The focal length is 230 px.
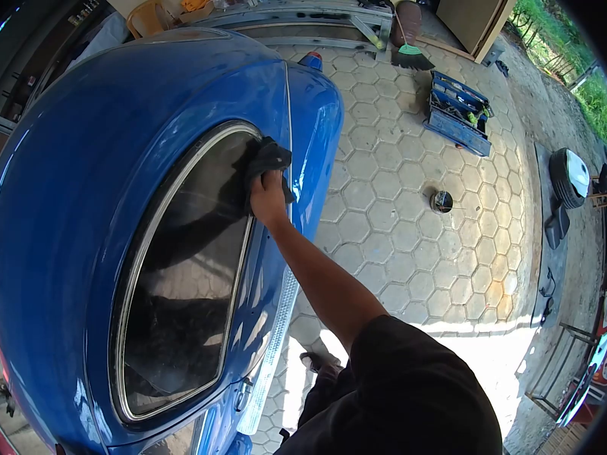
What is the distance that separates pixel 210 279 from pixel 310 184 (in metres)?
1.485

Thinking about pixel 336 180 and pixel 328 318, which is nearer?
pixel 328 318

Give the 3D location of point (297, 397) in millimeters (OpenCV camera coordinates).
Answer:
(-18, 1167, 1291)

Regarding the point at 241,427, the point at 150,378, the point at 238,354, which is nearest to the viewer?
the point at 150,378

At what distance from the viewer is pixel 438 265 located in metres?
1.336

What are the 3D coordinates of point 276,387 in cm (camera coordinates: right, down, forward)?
(-16.5, 109.9, 132.1)

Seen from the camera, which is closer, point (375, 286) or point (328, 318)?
point (328, 318)

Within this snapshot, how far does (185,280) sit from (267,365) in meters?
1.415

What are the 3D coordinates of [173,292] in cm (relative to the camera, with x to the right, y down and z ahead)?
(-142.6, 72.0, 221.9)

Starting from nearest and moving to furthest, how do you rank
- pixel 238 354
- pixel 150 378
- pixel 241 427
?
pixel 150 378 < pixel 238 354 < pixel 241 427

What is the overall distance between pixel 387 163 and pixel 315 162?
2.720 ft

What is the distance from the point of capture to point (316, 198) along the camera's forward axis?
86.0 centimetres

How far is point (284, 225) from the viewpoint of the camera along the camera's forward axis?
0.470m

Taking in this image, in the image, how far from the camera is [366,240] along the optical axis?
140.6 centimetres

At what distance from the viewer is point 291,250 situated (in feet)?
1.495

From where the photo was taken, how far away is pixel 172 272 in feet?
7.226

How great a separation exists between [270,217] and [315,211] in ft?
1.465

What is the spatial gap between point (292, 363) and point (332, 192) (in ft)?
3.763

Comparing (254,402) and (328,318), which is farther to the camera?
(254,402)

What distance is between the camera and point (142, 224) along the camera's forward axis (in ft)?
0.882

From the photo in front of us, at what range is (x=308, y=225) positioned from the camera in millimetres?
934

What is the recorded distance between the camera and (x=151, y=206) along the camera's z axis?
0.919ft

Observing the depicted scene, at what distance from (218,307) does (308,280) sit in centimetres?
21.7
